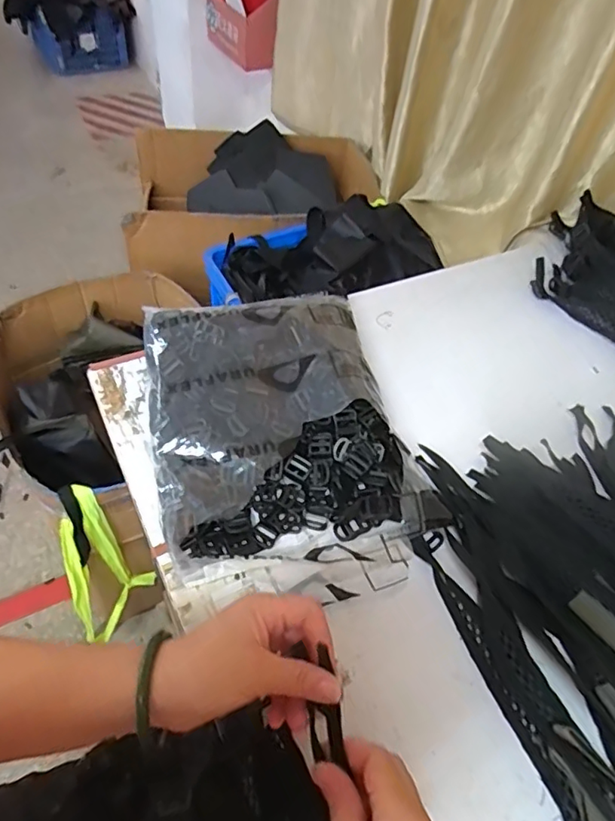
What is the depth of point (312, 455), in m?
0.574
